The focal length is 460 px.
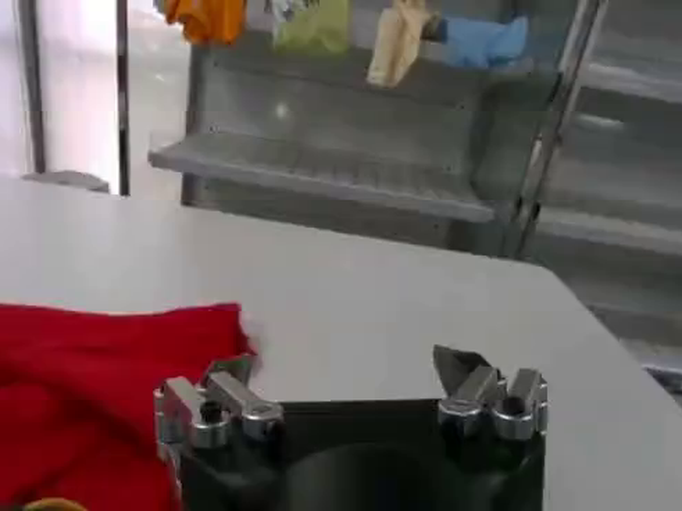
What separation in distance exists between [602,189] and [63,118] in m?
1.946

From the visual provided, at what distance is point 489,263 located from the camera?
0.650 meters

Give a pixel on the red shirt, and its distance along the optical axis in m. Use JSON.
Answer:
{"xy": [39, 382], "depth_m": 0.291}

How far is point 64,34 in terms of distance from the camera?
164.0cm

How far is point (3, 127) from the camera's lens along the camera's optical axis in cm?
179.9

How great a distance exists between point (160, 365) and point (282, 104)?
50.08 inches

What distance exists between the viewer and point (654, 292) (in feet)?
5.104

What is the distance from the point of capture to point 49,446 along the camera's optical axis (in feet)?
0.838

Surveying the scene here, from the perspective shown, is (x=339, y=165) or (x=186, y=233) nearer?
(x=186, y=233)

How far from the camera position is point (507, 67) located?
1.052 meters

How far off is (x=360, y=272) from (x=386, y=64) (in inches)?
27.75

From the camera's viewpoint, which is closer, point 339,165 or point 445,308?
point 445,308

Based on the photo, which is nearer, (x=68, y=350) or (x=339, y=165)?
(x=68, y=350)

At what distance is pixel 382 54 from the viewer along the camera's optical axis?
106.8cm

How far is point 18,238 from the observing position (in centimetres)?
49.0

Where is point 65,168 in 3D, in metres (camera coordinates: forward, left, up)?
(1.828, 1.104, 0.348)

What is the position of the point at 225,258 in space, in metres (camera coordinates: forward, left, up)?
(0.525, 0.132, -0.004)

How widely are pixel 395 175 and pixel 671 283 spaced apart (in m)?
1.037
